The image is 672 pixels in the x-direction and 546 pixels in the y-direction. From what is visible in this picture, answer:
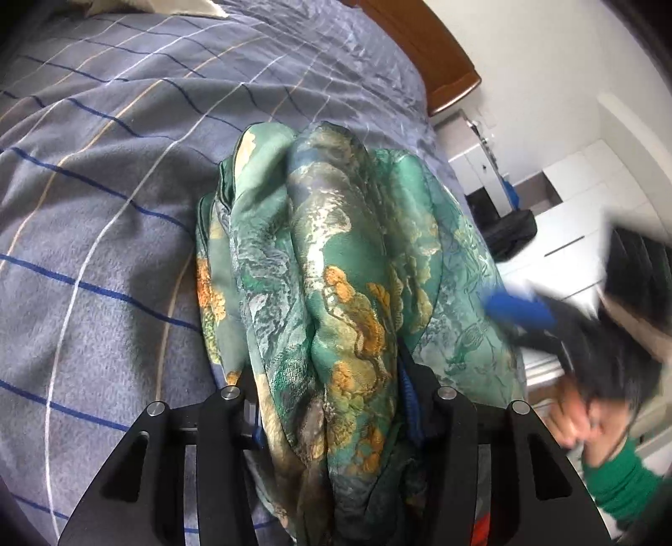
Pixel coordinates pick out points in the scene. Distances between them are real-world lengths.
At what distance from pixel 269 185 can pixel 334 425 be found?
0.098 meters

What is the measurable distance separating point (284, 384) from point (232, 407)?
19 mm

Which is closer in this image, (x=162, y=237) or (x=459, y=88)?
(x=162, y=237)

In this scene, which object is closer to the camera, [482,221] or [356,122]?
[356,122]

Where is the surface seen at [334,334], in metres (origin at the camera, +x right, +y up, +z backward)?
(0.000, -0.018, -0.080)

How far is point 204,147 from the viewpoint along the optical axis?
0.447 feet

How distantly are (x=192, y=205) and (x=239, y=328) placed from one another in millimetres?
76

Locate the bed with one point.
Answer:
[105,210]

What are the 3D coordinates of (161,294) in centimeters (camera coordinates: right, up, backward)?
(-7.8, -0.7, -9.8)

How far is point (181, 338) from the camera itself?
97 mm

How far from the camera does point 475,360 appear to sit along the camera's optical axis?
0.115 meters

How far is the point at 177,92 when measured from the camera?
4.90 inches

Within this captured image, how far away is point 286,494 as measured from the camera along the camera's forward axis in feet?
0.213

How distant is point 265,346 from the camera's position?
0.264 ft

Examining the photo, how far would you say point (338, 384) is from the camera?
0.076 meters

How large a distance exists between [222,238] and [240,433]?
0.271 ft

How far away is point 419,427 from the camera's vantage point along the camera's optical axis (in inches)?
2.55

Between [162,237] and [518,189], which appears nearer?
[162,237]
